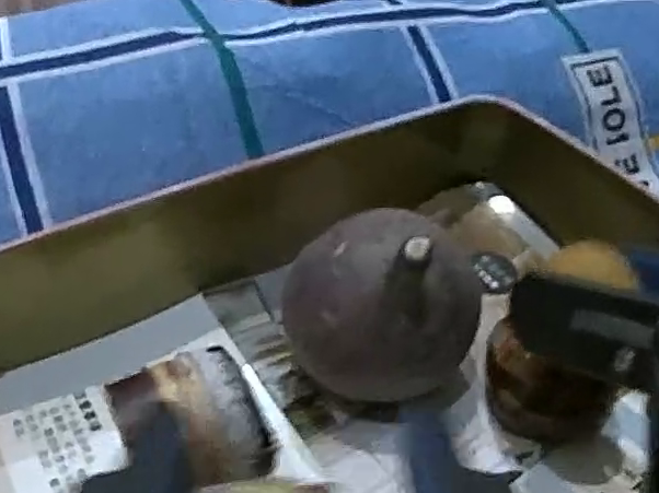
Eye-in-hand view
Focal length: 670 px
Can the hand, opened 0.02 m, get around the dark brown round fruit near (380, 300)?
no
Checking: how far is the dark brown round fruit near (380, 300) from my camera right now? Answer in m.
0.150 m
